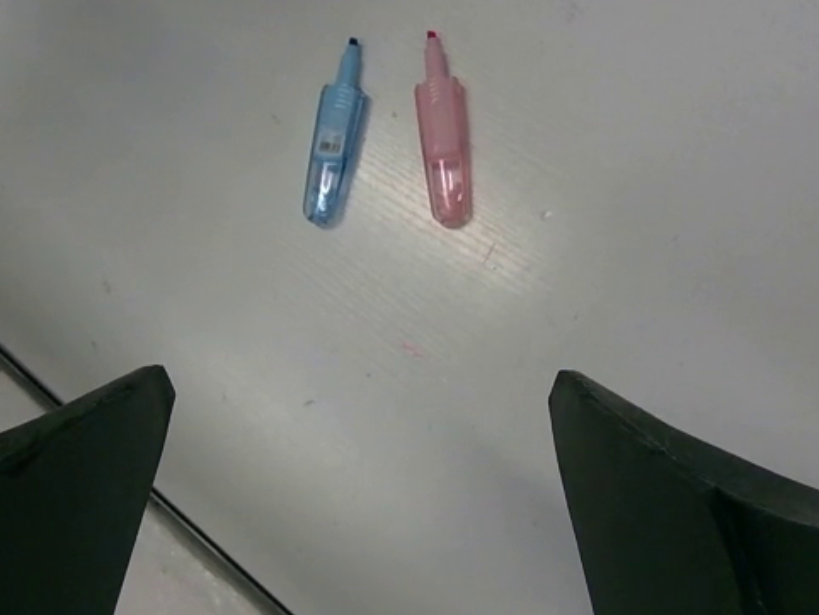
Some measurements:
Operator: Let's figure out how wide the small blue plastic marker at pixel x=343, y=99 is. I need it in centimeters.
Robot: about 2.5 cm
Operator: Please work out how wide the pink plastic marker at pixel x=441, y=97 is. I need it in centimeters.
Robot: about 2.6 cm
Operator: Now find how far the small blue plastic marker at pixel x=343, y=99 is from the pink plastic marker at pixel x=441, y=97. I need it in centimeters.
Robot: about 5.9 cm
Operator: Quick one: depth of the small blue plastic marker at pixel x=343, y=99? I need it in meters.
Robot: about 0.395 m
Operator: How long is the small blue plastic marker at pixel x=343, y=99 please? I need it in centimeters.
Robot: about 11.5 cm
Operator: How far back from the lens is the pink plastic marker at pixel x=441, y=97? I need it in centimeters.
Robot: about 38.1 cm
